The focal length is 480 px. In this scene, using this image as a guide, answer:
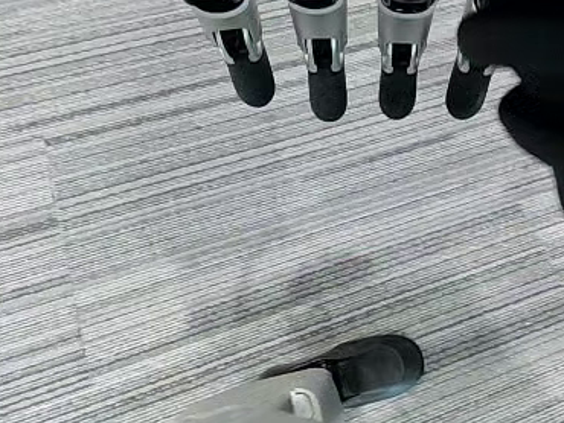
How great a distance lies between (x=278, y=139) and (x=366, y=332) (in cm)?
25.8

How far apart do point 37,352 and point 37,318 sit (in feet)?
0.115

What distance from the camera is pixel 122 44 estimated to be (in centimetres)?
65.3

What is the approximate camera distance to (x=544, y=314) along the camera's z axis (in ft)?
1.683

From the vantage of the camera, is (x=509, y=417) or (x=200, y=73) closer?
(x=509, y=417)

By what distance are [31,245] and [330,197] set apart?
33.7 cm

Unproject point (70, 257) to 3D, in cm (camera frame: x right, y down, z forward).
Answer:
(-23.0, 5.2, 57.3)

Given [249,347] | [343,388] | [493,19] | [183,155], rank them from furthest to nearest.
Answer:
[183,155]
[249,347]
[343,388]
[493,19]

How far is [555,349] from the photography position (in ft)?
1.644

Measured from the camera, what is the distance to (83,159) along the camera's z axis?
60.7 centimetres

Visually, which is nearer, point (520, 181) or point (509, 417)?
point (509, 417)

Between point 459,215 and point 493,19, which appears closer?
point 493,19

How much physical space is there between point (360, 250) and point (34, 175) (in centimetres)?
38.7

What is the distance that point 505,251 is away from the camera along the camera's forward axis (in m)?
0.538

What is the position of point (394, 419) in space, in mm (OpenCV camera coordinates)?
(119, 222, 496)

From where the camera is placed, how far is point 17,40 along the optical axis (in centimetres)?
66.3

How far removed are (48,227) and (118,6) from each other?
304mm

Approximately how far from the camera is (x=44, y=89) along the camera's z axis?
2.094 feet

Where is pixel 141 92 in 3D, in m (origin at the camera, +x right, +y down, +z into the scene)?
(-0.172, -0.149, 0.630)

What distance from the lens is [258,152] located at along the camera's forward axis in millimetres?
596

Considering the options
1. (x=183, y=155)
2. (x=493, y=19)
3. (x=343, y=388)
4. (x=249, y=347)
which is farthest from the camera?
(x=183, y=155)

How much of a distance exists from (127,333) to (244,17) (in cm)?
47.3

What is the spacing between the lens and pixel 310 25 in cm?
15.5
